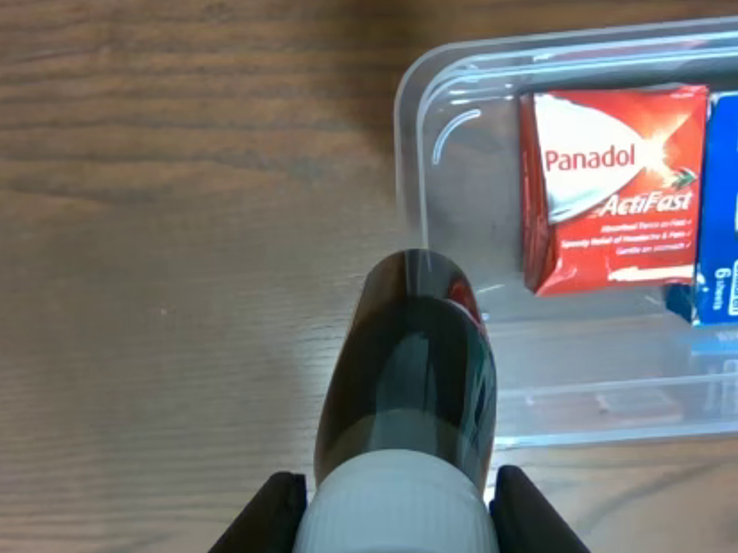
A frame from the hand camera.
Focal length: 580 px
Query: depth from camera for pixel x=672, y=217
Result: Estimated at 24 centimeters.
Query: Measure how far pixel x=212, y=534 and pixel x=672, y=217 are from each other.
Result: It comes to 29 centimeters.
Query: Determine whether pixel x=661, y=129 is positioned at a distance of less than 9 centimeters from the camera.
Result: nope
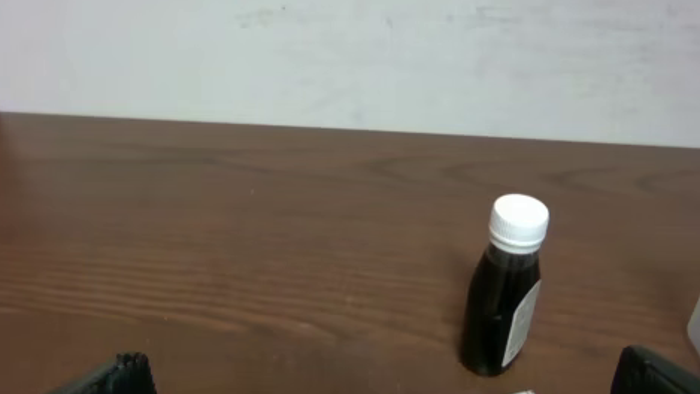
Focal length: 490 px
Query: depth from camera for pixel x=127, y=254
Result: Estimated at 41 centimeters.
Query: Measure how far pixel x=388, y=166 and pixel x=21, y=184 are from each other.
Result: It comes to 38 centimeters.
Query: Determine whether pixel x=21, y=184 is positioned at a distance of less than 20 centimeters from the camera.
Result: nope
